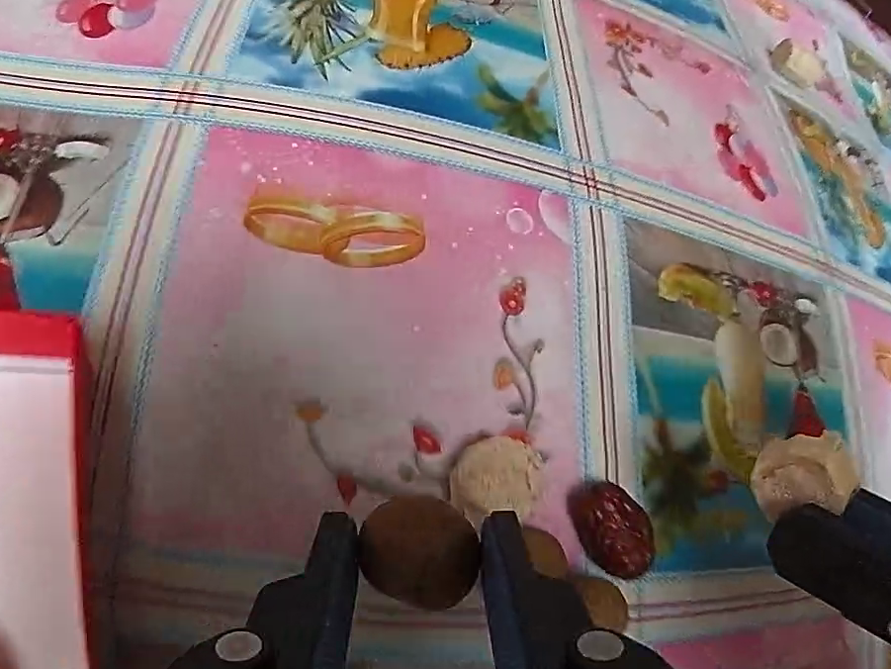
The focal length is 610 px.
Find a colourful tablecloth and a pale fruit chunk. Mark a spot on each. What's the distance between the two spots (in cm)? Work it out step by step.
Colourful tablecloth: pixel (406, 198), depth ≈ 18.5 cm
Pale fruit chunk: pixel (496, 480), depth ≈ 14.9 cm
Offset across the image ≈ 8.4 cm
Depth offset = 18.5 - 14.9 = 3.6 cm
Total distance = √(offset across the image² + depth offset²) = √(8.4² + 3.6²) = 9.1 cm
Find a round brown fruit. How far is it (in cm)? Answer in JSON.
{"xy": [417, 553], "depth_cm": 11.3}
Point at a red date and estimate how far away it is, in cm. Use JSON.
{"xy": [611, 526], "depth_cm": 15.5}
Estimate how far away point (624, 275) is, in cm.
20.1
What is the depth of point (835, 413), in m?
0.218
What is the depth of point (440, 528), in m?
0.115
